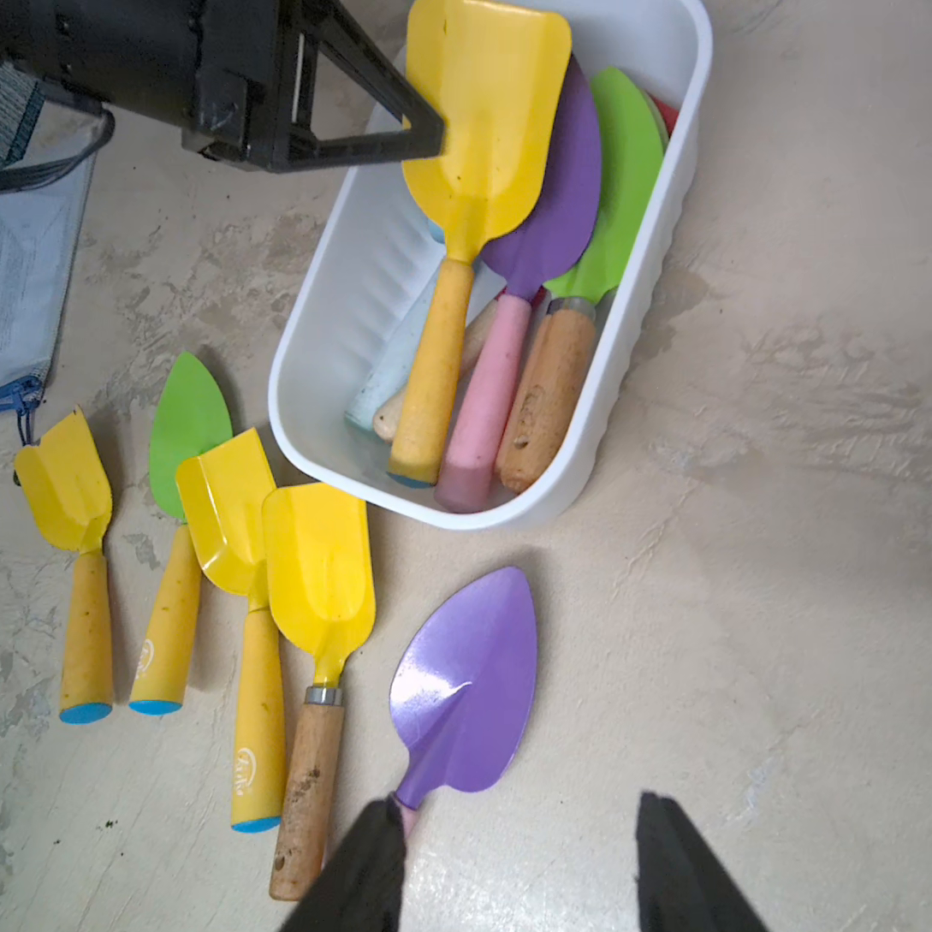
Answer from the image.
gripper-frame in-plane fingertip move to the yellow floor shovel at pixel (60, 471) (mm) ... 321 to the left, 71 down
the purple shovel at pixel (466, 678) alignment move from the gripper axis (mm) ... 26 to the left, 109 down
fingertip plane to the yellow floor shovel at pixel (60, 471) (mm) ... 307
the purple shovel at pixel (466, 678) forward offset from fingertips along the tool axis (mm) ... 157
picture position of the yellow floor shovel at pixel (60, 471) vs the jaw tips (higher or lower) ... higher
